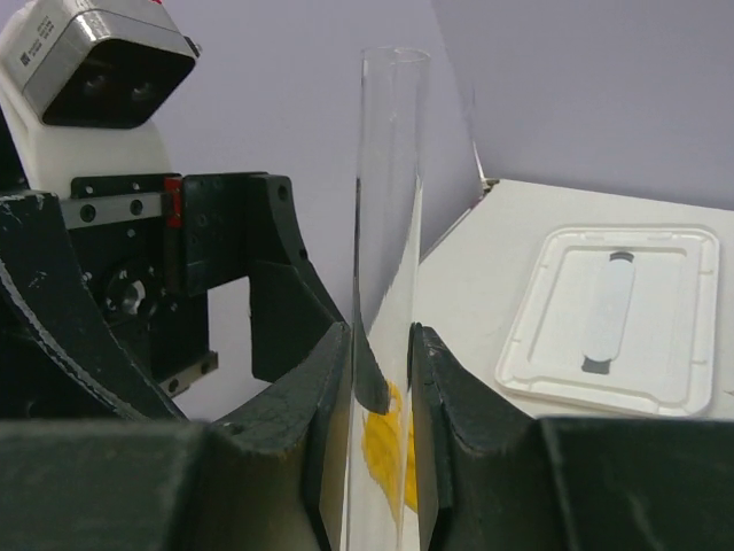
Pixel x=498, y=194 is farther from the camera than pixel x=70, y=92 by 705 mm.
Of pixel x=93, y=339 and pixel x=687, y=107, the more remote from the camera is pixel x=687, y=107.
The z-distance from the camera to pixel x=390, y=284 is 143 mm.
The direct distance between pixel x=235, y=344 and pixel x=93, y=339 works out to 554 mm.
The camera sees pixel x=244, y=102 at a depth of 600 mm.
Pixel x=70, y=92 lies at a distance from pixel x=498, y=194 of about 780 mm.
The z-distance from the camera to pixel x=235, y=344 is 680 mm.
